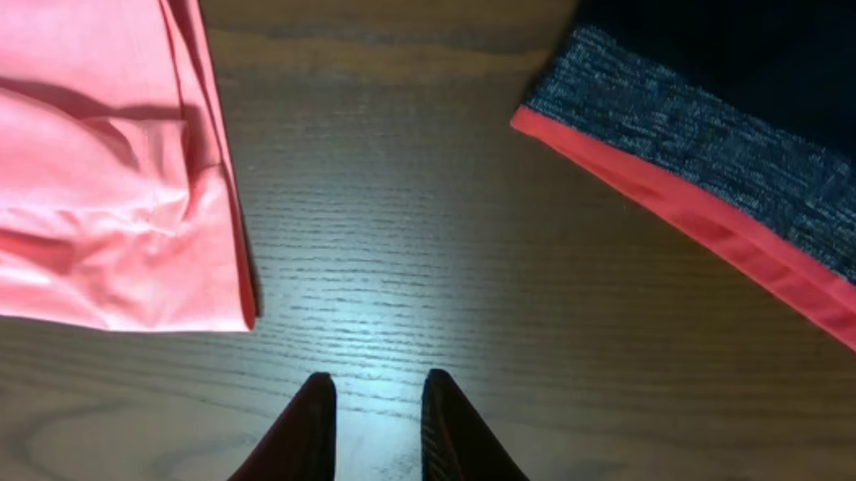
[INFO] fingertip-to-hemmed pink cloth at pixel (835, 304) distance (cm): 22.0
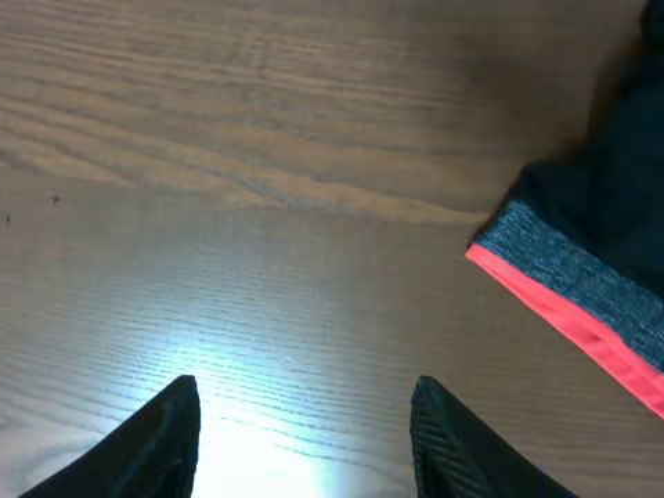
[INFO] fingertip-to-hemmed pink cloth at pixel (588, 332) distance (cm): 26.3
